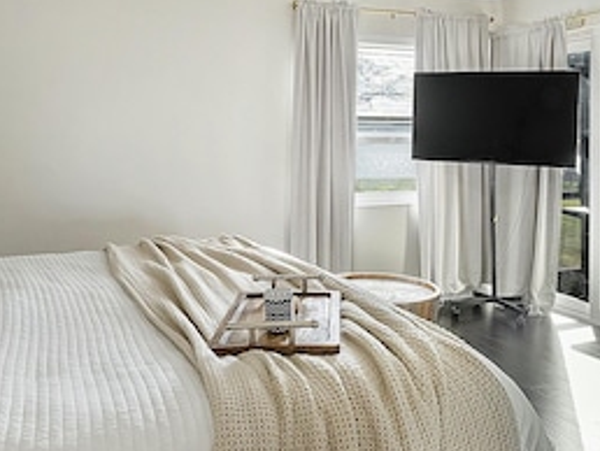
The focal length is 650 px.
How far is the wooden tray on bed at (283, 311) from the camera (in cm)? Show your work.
Edge pixels: (213, 332), (341, 331)
Actual size ≈ 34.7 cm
Apparent size = √((341 - 213)² + (332 - 331)²) = 128 px
Depth = focal length · actual size / apparent size = 650 · 34.7 / 128 = 176.2 cm
